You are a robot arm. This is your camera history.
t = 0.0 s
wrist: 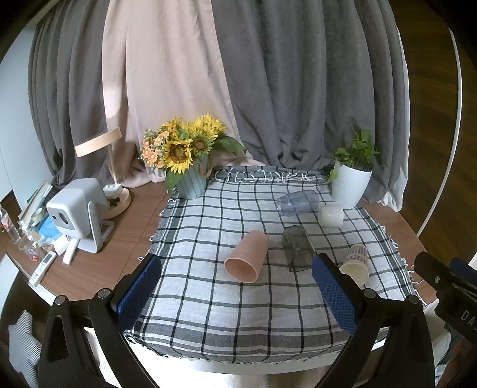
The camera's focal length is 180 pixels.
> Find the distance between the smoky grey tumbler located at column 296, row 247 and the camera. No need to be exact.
Roughly 44 centimetres.
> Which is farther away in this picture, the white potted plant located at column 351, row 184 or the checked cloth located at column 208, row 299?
It's the white potted plant.
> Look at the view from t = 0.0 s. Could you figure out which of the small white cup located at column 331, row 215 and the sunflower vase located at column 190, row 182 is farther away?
The sunflower vase is further.
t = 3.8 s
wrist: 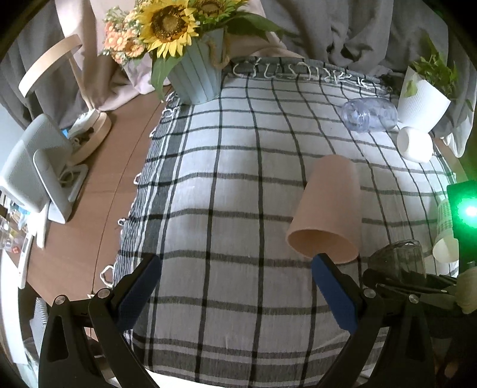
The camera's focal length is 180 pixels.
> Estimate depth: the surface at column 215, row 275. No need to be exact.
Maybe 19 centimetres.
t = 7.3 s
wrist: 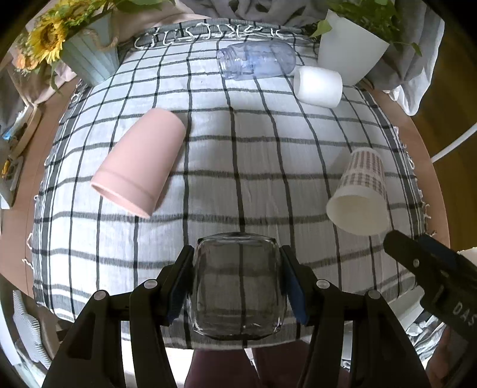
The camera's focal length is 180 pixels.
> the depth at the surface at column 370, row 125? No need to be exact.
25 centimetres or so.
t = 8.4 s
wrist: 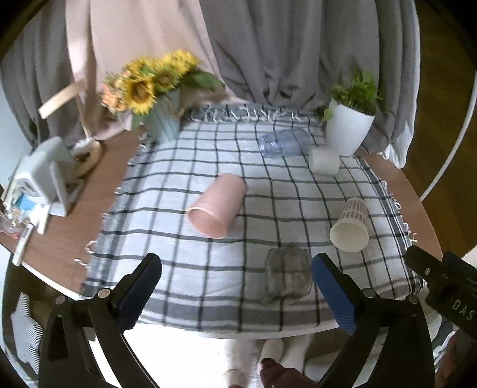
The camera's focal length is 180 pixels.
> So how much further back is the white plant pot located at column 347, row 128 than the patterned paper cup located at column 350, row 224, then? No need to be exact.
The white plant pot located at column 347, row 128 sits 14 centimetres further back.
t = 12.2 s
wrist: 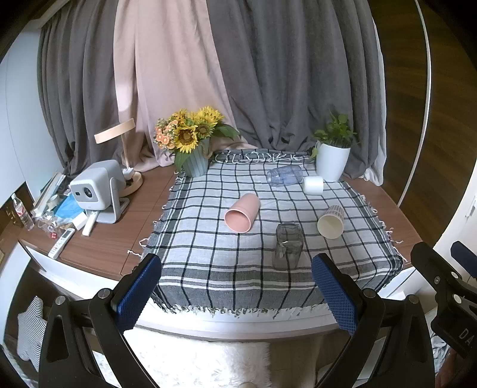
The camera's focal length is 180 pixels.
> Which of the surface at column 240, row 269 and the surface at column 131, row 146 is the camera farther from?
The surface at column 131, row 146 is farther.
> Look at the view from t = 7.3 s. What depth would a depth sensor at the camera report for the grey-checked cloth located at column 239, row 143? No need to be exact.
I'd say 22 centimetres.
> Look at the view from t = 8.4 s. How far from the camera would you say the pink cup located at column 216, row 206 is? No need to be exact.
The depth is 28 centimetres.
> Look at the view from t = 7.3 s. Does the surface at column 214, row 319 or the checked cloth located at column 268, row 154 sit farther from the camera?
The checked cloth located at column 268, row 154, I'd say.
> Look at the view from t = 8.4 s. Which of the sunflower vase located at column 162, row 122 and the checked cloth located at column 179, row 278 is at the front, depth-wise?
The checked cloth is closer to the camera.
